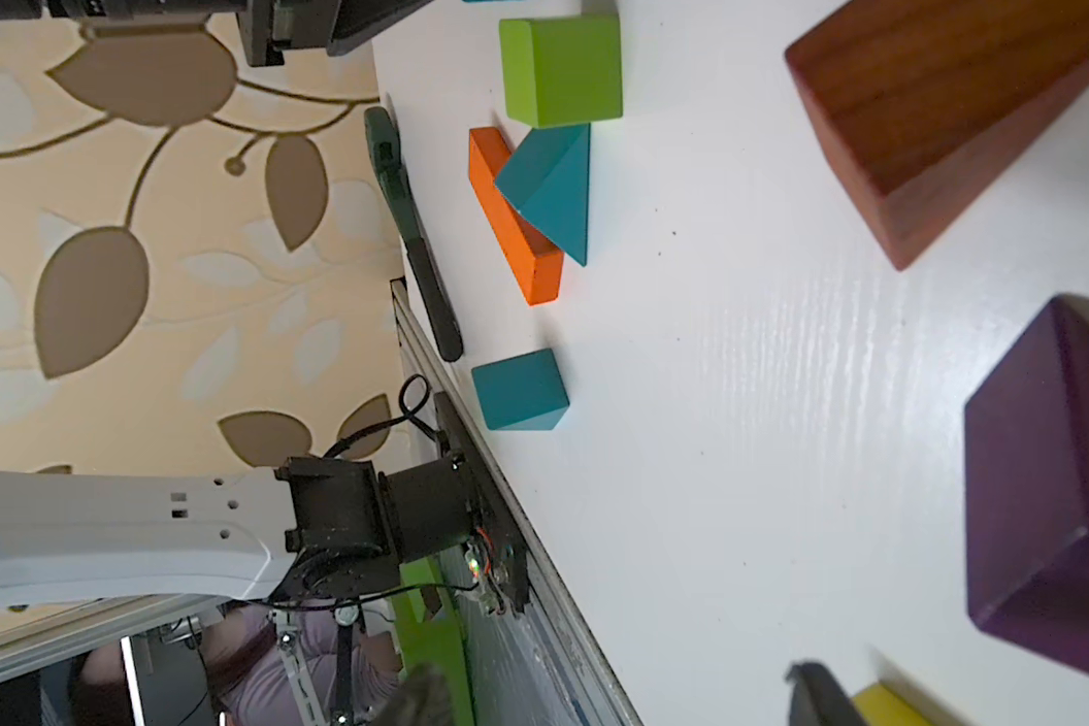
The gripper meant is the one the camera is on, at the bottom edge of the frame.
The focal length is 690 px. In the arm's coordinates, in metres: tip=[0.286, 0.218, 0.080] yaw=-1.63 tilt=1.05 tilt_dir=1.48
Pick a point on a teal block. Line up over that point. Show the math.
Teal block: pixel (547, 173)
Where the gripper would land: (980, 510)
Offset right in the image: about -0.167 m
Offset up in the image: about 0.024 m
Image right, in the arm's axes = (cos(yaw), sin(yaw)) = (cos(-1.63), sin(-1.63)) = (-0.059, -0.998)
Image up, in the arm's axes = (-sin(yaw), cos(yaw)) = (0.998, -0.059)
Move = offset right * image right + offset up * image up = -0.167 * (-0.059, -0.998) + 0.024 * (0.998, -0.059) = (0.034, 0.165) m
Goal = tip + move = (0.286, 0.218) + (0.034, 0.165) = (0.320, 0.383) m
Distance to move = sqrt(0.034^2 + 0.165^2) = 0.168 m
Lined up to begin with (within 0.02 m)? 0.168 >= 0.02, so no
